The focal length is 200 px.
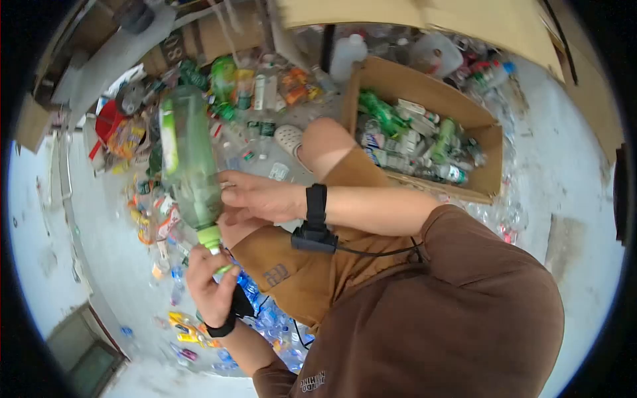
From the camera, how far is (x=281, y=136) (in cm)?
76.5

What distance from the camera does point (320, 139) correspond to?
15.14 inches

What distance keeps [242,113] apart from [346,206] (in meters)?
0.620

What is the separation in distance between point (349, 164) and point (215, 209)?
25.2cm

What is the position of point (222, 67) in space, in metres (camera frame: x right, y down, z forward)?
(-0.364, -0.477, 0.589)

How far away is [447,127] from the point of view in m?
0.712

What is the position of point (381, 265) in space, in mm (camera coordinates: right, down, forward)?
(121, 139, 372)

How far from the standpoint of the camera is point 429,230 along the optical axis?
25.0 centimetres

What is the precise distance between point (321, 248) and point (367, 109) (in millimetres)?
565

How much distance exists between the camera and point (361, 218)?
28.9cm

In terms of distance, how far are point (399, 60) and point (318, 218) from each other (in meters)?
0.765

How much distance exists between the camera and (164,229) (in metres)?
0.740

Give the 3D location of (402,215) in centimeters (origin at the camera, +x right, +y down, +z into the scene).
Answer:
(12.2, 3.1, 28.4)

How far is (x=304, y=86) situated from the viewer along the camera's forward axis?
735mm

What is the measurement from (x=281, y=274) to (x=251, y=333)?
0.139 metres

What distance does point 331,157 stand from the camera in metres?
0.384

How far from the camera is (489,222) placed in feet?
2.961

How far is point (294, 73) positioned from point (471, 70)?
3.126 feet
